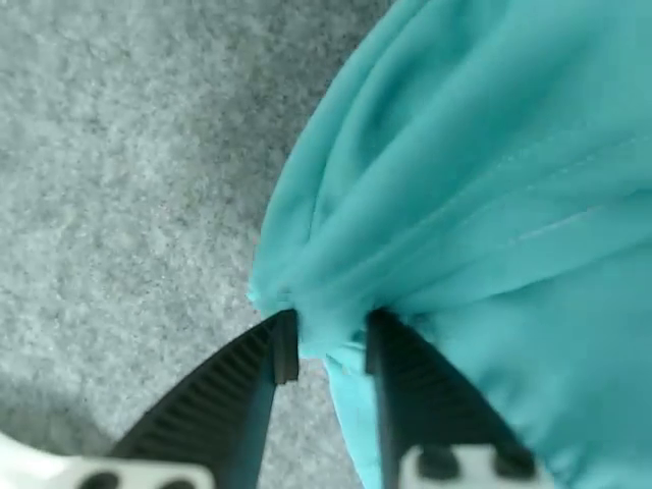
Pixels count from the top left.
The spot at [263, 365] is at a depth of 10.7cm.
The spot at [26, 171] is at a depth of 14.2cm.
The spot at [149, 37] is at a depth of 12.4cm.
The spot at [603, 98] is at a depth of 10.0cm.
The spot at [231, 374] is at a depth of 10.2cm.
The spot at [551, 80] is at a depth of 10.1cm.
